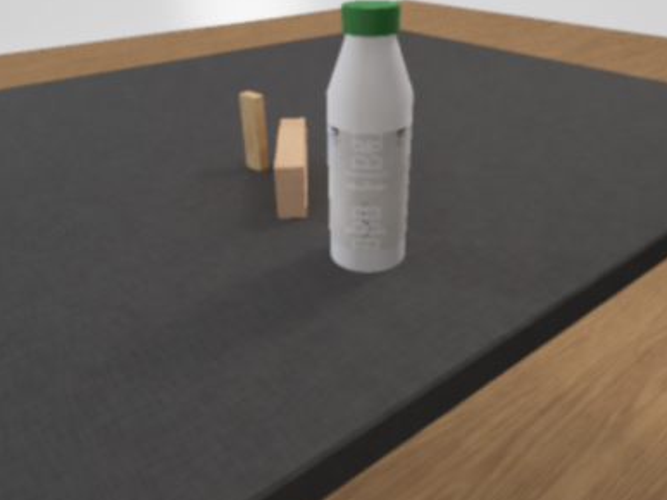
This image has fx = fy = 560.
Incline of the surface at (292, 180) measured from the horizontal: 90°
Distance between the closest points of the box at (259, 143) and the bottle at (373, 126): 13.4 centimetres
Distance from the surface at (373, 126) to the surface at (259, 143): 19.0 centimetres
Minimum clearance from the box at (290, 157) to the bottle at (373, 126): 4.0 centimetres
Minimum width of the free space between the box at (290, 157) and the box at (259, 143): 1.2 centimetres
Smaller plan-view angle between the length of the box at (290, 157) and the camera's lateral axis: 88°
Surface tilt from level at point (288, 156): 0°
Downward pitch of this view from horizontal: 31°
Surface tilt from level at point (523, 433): 0°
